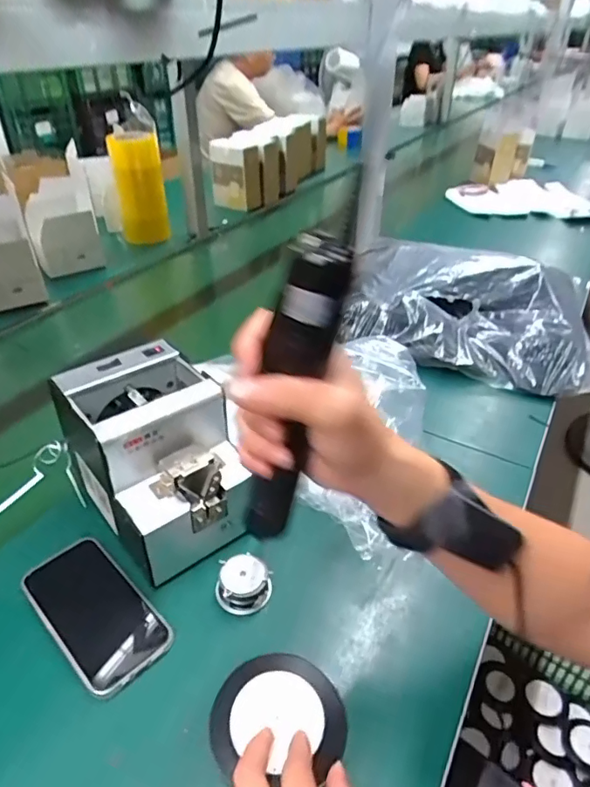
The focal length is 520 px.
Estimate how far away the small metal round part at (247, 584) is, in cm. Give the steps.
Edge pixels: (242, 553), (242, 616)
Physical size parallel to the image plane ~ 5.8 cm
Size in the image = 616 - 553 = 63 px
Depth = focal length * physical size / size in the image = 520 * 5.8 / 63 = 47.9 cm
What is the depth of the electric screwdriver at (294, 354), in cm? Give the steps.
Edge pixels: (327, 239), (251, 534)
Physical size parallel to the image plane ~ 18.3 cm
Size in the image = sqrt((327 - 251)**2 + (534 - 239)**2) = 305 px
Depth = focal length * physical size / size in the image = 520 * 18.3 / 305 = 31.2 cm
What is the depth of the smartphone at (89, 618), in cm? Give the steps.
Edge pixels: (52, 556), (140, 674)
Physical size parallel to the image plane ~ 12.9 cm
Size in the image = sqrt((140 - 52)**2 + (674 - 556)**2) = 147 px
Depth = focal length * physical size / size in the image = 520 * 12.9 / 147 = 45.6 cm
